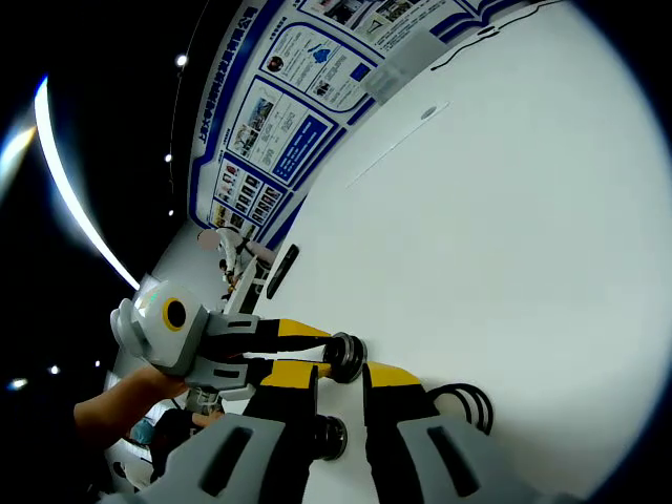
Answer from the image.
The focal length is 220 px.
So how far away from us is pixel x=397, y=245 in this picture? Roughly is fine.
9 in
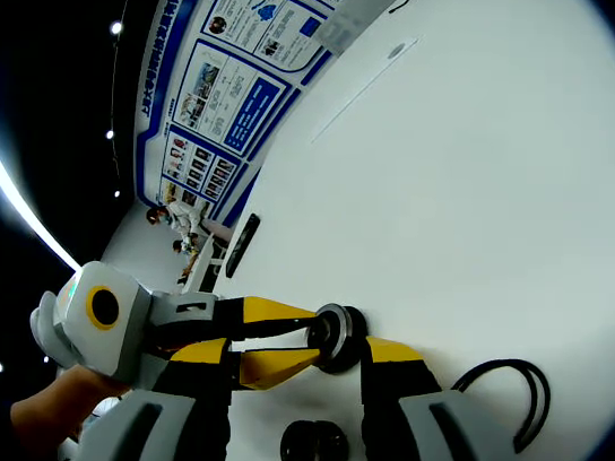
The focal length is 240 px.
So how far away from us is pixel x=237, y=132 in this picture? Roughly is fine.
97 in
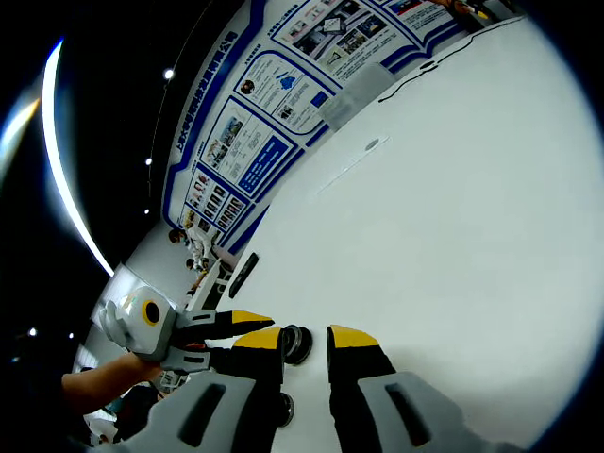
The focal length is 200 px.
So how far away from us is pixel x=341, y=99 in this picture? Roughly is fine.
33 in
